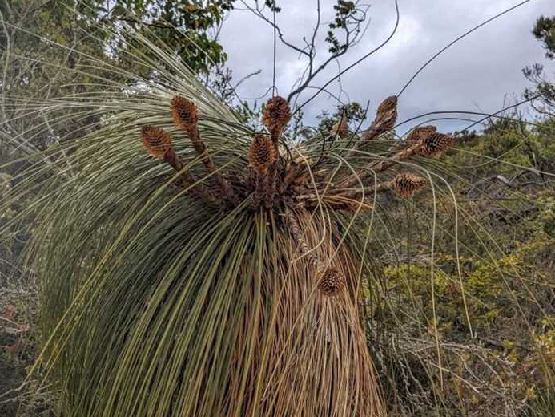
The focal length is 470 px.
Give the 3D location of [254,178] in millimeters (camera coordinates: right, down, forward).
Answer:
(-29, -38, 592)

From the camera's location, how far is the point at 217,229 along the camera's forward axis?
22.1 inches

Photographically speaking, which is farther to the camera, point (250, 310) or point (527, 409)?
point (527, 409)

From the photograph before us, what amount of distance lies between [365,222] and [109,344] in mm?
407

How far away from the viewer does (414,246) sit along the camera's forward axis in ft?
4.71

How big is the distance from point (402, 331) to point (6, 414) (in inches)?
57.9

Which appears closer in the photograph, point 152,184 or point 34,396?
point 152,184

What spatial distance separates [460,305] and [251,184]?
3.99ft

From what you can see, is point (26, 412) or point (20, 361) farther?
point (20, 361)

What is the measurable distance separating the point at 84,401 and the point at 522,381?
106cm

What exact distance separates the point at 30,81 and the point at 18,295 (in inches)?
46.5

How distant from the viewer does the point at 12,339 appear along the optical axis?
1640 millimetres

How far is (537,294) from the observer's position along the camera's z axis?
5.69 ft

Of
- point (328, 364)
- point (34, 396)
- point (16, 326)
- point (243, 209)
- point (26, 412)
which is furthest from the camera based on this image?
point (16, 326)

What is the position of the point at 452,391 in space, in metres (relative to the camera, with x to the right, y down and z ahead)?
(0.41, 0.43, 1.09)

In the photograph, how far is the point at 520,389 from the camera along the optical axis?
3.62 feet

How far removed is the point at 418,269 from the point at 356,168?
3.36 ft

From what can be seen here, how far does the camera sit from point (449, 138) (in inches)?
19.7

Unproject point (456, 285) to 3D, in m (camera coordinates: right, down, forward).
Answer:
(0.27, 0.11, 0.69)

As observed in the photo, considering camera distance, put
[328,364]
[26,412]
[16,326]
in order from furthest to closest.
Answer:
[16,326] > [26,412] > [328,364]

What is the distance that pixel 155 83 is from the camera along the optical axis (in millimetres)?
730

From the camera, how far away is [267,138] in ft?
1.66

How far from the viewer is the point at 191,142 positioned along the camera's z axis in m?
0.56
